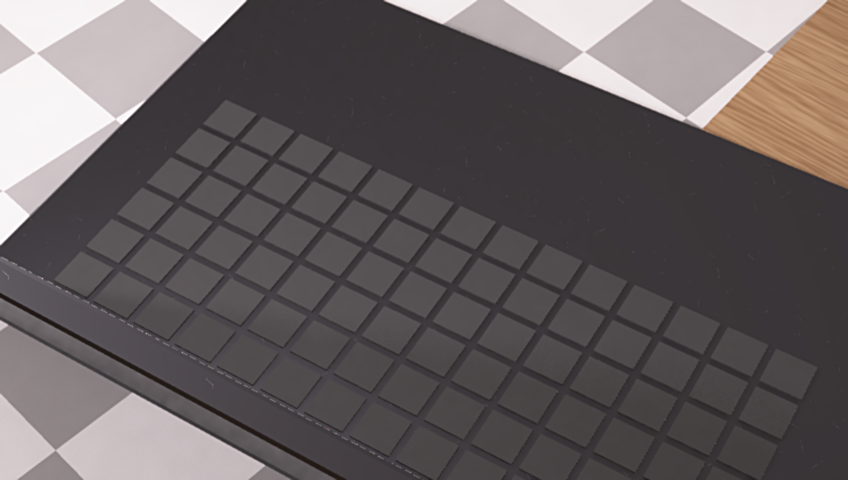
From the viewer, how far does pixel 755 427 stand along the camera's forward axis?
1.644ft

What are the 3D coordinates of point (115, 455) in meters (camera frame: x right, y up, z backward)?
(-0.110, -0.077, -0.511)

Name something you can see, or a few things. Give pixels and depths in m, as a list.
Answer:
- laptop [443,266]: 0.545 m

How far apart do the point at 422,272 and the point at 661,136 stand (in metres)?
0.122

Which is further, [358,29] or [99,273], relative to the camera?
[358,29]

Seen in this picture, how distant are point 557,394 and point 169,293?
0.150 metres

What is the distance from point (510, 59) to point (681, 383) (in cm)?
17.6

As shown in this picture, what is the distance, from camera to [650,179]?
575 millimetres

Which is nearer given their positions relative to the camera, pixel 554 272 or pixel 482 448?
pixel 482 448

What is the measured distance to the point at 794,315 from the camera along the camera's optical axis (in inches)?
20.96

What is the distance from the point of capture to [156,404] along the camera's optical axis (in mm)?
518

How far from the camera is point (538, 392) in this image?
1.672 ft

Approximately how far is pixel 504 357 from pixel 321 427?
9.31 inches

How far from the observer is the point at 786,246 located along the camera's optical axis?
55.3 cm

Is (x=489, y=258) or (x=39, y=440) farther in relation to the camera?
(x=489, y=258)

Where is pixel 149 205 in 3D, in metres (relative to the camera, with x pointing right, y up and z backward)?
(-0.108, 0.014, -0.564)

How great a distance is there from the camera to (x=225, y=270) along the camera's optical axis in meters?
0.545

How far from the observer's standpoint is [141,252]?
1.803 feet
